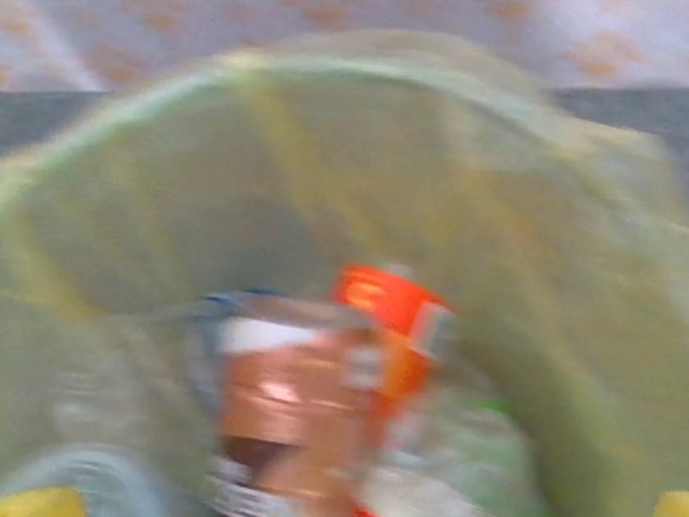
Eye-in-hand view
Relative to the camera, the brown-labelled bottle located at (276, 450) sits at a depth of 22.2 cm.
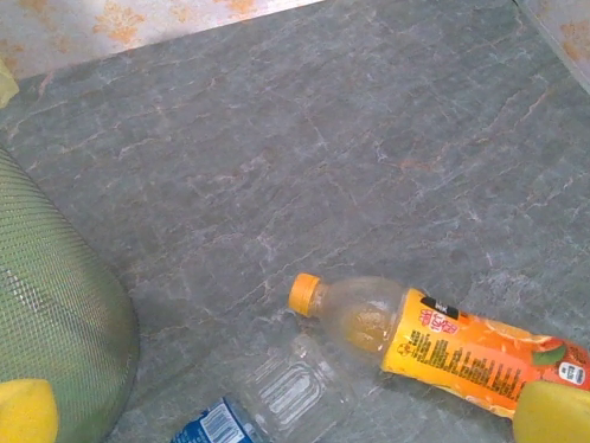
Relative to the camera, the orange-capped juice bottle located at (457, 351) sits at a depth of 30.2 cm.
